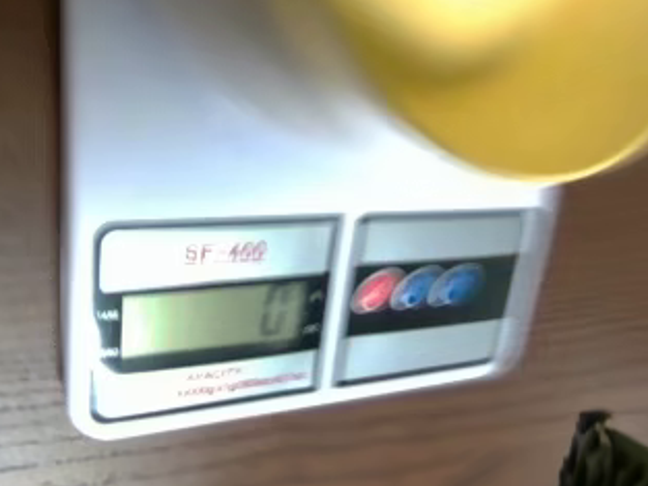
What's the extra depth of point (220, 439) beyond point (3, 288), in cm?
approximately 4.3 centimeters
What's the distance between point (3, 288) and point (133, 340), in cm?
approximately 3.7 centimeters
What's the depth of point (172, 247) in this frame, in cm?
approximately 16.6 centimeters
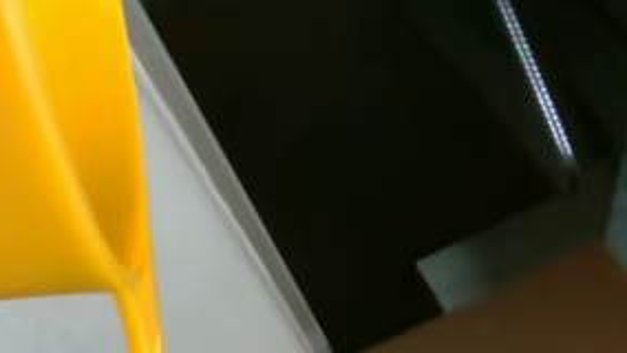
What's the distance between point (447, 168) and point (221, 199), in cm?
approximately 52.7 centimeters
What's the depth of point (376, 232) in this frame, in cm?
approximately 106.1 centimeters
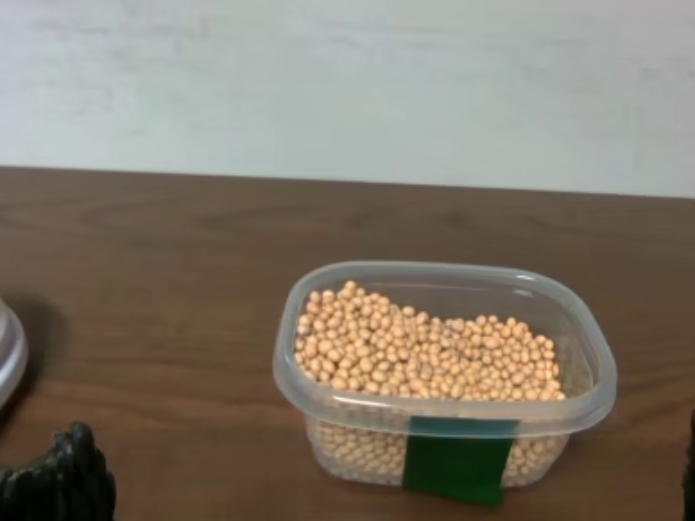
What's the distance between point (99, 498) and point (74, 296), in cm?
approximately 36.6 centimeters
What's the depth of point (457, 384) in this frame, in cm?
approximately 28.0 centimeters
